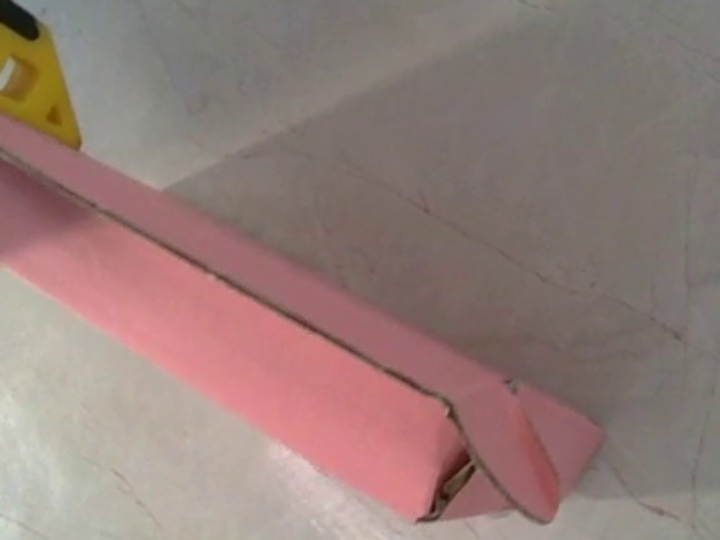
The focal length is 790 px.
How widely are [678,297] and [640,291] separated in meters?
0.012

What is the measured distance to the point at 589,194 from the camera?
25.6cm

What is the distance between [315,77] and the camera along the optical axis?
1.017 feet

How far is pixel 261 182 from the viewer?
12.35 inches

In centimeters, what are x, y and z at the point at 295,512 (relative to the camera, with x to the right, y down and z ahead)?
(-2.3, 8.8, 28.7)

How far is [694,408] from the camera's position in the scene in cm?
23.2

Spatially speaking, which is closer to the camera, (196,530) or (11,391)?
(196,530)

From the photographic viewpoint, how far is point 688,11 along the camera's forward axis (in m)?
0.251

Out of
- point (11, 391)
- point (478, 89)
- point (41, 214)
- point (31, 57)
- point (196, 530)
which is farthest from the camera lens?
point (11, 391)

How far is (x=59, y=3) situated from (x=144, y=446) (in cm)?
20.5

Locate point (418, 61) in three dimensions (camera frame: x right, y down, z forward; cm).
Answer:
(2.2, -7.6, 29.1)

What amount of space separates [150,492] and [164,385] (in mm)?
42

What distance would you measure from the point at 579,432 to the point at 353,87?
15.1 centimetres

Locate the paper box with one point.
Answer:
[204,313]

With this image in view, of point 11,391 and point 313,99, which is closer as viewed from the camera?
point 313,99

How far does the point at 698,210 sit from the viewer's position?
0.240 meters

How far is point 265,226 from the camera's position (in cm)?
31.1

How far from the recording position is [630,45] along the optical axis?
0.845ft
